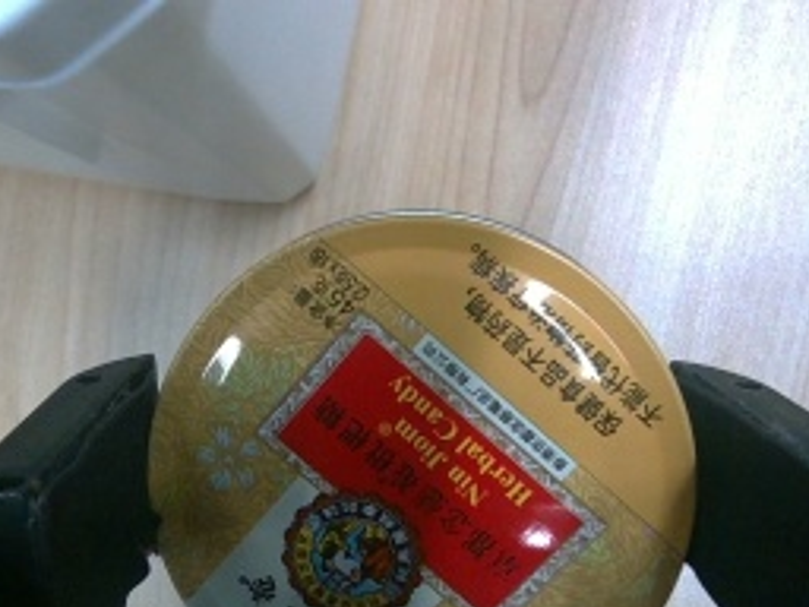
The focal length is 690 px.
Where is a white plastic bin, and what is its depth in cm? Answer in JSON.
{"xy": [169, 96], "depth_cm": 10.3}
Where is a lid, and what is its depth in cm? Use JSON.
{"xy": [421, 459], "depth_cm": 8.3}
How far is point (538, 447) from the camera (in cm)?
8.1
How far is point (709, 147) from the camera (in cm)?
17.3
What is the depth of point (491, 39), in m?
0.181
